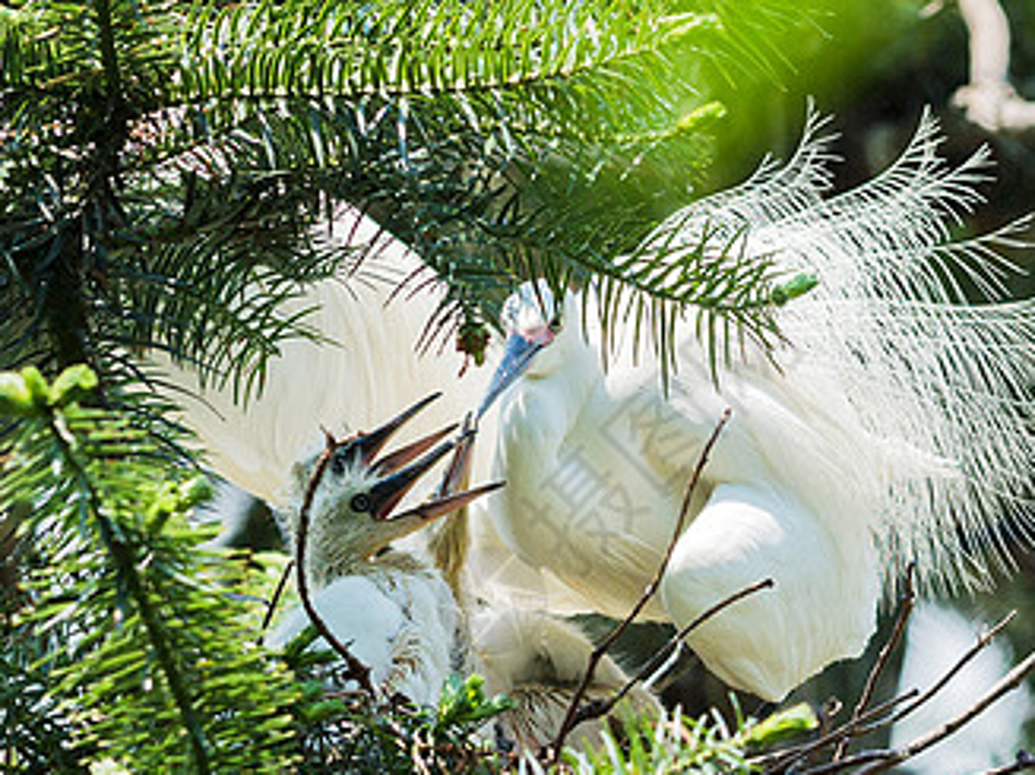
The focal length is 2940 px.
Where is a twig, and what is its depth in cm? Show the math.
Pixel: (644, 596)
Edge pixels: (552, 757), (729, 412)
Size in pixels = √((729 - 552)² + (757 - 412)²) = 388 px
True size ≈ 22.5 cm
Distance = focal length × true size / size in pixels = 2940 × 22.5 / 388 = 170.5 cm
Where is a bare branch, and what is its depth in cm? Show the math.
Pixel: (302, 574)
Edge pixels: (324, 431), (365, 694)
Size in pixels = √((365 - 324)² + (694 - 431)²) = 266 px
True size ≈ 14.6 cm
Distance = focal length × true size / size in pixels = 2940 × 14.6 / 266 = 161.4 cm
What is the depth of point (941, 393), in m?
2.135
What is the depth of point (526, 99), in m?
1.425
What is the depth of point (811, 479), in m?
2.090
